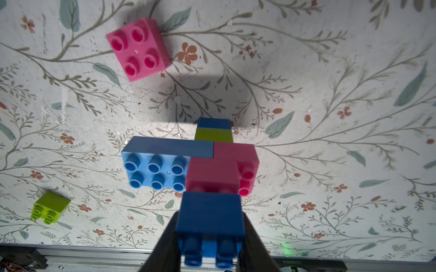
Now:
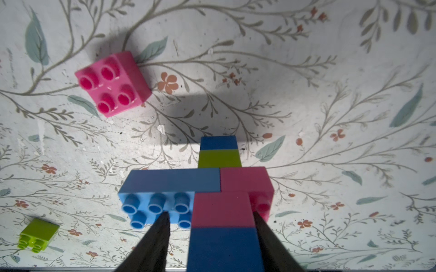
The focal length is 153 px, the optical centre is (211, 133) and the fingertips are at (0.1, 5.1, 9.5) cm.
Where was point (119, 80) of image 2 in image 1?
[146, 43]
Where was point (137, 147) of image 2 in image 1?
[153, 118]
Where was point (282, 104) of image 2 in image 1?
[294, 79]
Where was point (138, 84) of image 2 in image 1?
[162, 50]
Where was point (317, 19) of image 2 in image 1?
out of view
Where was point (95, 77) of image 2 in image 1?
[125, 39]
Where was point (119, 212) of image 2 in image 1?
[129, 187]
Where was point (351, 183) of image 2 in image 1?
[355, 164]
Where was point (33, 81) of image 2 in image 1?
[63, 47]
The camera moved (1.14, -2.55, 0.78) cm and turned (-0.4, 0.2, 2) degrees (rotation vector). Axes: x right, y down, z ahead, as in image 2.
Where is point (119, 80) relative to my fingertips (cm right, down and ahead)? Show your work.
Match in image 1: (146, 43)
Lens distortion: small
Without the rotation = (146, 43) rotated by (0.4, -0.2, -2) degrees = (142, 44)
Parallax in y = 44 - 80 = -36 px
Pixels from centre = 44 - 133 = -89 px
Depth = (focal length · move down - pixels from centre · move ahead) / parallax = (153 · (-2.55) - (-89) · 0.78) / (-36) = (-390.15 - (-69.42)) / (-36) = -320.73 / (-36) = 8.9 cm
Right of the camera ≈ -5.4 cm
Down from the camera ≈ -2.9 cm
Offset = (right, down, depth) - fingertips = (-5.4, -2.9, 8.9) - (0.1, 5.1, 9.5) = (-5.5, -8.0, -0.6) cm
Would the fingertips close on that exact spot? no
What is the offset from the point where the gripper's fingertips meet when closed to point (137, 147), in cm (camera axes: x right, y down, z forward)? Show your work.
Match in image 1: (153, 118)
Lens distortion: small, but non-square pixels can throw off triangulation
Depth by eye ≈ 14.7 cm
Right of the camera = (x - centre x) · depth / focal length = (137 - 211) · 14.7 / 153 = -7.1 cm
Down from the camera = (y - centre y) · depth / focal length = (147 - 133) · 14.7 / 153 = 1.3 cm
Offset = (right, down, depth) - fingertips = (-7.1, 1.3, 14.7) - (0.1, 5.1, 9.5) = (-7.2, -3.8, 5.2) cm
Would the fingertips close on that exact spot? no
